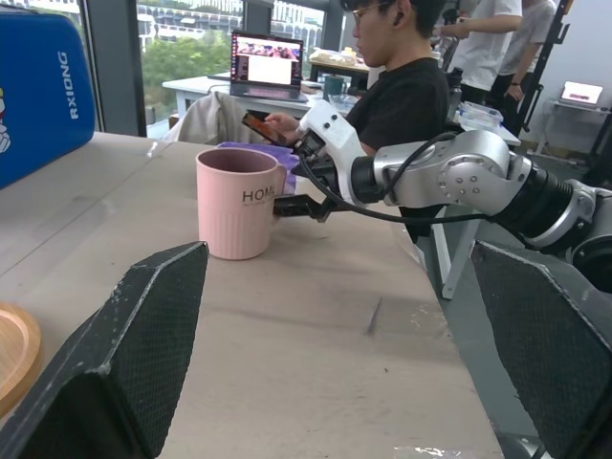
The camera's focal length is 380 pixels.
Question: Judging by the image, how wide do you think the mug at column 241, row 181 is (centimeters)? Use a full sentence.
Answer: From the image, the width of the mug at column 241, row 181 is estimated at 7.0 cm.

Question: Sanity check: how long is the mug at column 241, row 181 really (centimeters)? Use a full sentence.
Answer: The longest side of the mug at column 241, row 181 is approximately 11.9 cm.

